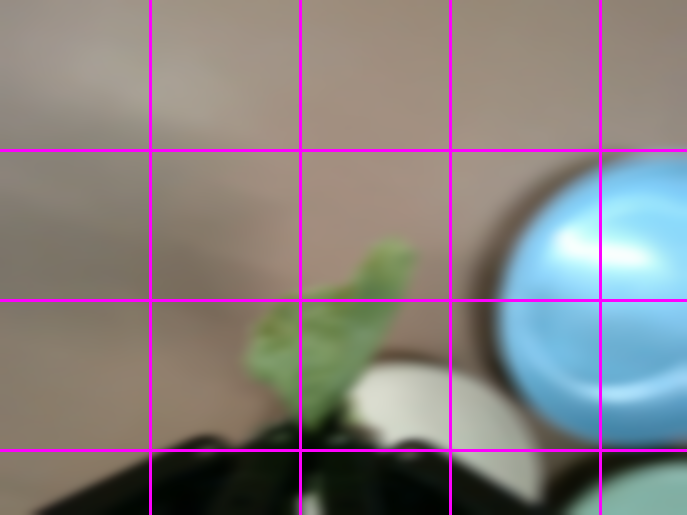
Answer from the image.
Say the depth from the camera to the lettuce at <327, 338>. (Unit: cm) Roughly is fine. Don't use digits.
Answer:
fourteen centimetres
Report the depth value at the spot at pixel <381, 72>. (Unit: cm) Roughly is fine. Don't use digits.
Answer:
twenty-seven centimetres
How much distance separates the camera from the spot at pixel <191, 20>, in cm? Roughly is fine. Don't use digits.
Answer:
twenty-six centimetres
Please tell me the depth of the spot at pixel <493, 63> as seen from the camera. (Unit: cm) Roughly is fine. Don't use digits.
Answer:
twenty-seven centimetres
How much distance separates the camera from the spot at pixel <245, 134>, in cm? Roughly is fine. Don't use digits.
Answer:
twenty-seven centimetres
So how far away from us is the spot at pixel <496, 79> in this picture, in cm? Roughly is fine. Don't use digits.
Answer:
twenty-seven centimetres
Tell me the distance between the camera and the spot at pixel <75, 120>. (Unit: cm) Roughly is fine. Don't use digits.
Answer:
twenty-seven centimetres
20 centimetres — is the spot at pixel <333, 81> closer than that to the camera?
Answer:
no
